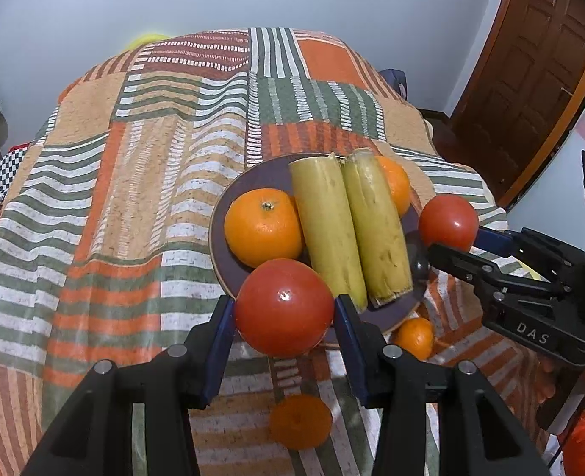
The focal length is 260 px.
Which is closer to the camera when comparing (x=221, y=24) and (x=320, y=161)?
(x=320, y=161)

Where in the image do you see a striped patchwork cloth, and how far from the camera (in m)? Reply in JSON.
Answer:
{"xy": [116, 174], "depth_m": 0.238}

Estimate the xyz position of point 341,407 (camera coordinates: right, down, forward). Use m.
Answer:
(0.035, 0.120, 0.153)

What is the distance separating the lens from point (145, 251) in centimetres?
20.6

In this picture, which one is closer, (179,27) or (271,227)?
(271,227)

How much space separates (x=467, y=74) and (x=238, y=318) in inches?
94.34

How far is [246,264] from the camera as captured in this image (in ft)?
0.638

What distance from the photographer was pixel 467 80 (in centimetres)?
147.1

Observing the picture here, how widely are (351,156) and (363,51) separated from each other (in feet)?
4.826

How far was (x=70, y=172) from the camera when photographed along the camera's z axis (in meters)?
0.233

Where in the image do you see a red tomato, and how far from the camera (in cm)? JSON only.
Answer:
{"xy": [284, 306], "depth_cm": 10.8}

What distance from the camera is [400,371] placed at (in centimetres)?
6.7

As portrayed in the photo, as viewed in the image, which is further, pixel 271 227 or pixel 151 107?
pixel 151 107

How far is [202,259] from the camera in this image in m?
0.202

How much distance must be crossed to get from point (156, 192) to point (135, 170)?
0.120 feet

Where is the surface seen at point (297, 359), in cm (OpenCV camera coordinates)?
(0.4, 8.8, 17.4)

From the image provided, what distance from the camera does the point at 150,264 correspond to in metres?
0.193

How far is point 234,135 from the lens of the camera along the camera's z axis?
277 millimetres

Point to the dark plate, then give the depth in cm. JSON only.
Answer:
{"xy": [244, 181], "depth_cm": 24.5}

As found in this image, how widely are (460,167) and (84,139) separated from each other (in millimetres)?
566
